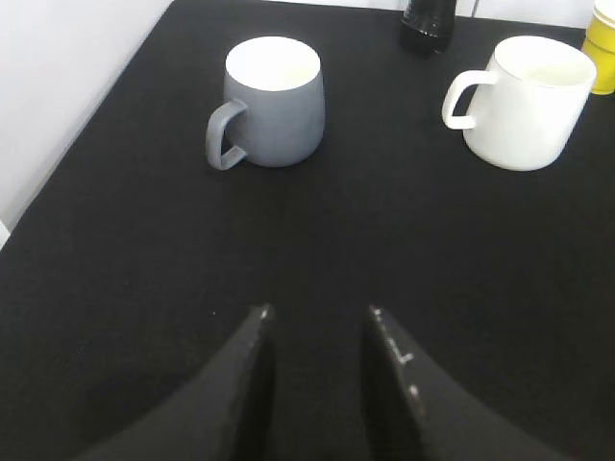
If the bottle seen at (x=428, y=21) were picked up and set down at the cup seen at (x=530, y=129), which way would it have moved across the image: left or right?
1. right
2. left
1
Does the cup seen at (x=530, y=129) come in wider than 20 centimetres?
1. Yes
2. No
2
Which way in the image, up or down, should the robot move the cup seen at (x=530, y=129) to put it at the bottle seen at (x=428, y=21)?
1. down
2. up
2
